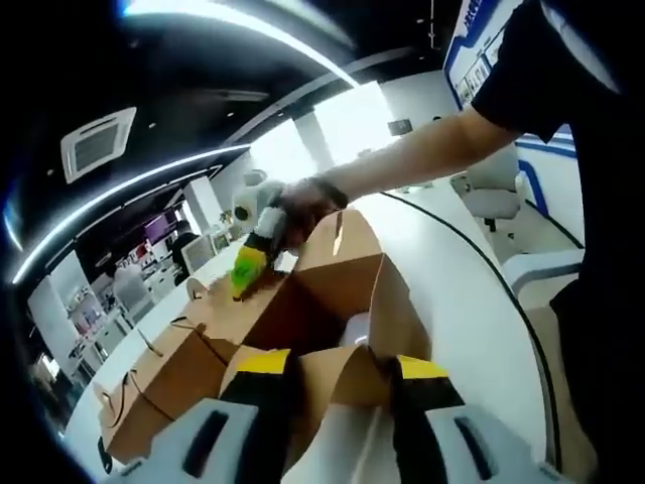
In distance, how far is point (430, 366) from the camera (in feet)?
0.30

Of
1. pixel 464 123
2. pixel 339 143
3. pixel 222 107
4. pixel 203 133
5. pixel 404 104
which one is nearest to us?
pixel 464 123

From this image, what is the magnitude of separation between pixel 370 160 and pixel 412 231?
17.9cm

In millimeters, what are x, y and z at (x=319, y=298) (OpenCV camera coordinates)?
(-18, 39, 205)

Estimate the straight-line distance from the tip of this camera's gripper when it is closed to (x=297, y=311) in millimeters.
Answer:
73

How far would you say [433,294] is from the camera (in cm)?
22.7

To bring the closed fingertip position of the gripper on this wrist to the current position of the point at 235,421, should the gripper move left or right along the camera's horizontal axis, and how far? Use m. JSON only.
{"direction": "left", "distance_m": 0.030}

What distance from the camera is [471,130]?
21.7cm

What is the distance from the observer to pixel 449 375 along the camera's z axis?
0.439ft

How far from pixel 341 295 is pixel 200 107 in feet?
11.38

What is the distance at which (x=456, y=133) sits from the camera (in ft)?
0.75

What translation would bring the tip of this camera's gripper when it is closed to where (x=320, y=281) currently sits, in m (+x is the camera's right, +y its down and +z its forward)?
(-0.014, -0.029, 0.072)

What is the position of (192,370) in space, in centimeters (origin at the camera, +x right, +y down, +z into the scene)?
(-15.1, 11.5, 16.0)

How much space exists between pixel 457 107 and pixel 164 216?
5.44 meters

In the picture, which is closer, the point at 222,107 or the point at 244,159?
the point at 222,107

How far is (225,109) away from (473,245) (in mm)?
3862

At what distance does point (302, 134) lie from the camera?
421.9cm

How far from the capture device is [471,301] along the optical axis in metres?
0.19

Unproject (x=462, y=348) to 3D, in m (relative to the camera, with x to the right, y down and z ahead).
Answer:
(0.107, 0.078, 0.151)

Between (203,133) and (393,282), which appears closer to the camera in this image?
(393,282)

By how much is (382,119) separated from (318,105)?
144.8cm

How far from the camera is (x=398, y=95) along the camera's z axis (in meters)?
3.25

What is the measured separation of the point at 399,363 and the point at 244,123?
481.0cm

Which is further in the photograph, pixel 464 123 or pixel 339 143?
pixel 339 143

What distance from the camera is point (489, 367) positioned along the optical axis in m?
0.12

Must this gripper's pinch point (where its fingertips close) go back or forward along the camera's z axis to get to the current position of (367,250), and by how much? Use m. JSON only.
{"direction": "forward", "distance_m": 0.058}

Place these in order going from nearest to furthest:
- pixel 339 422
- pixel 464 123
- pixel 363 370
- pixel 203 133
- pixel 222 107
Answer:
pixel 363 370
pixel 339 422
pixel 464 123
pixel 222 107
pixel 203 133
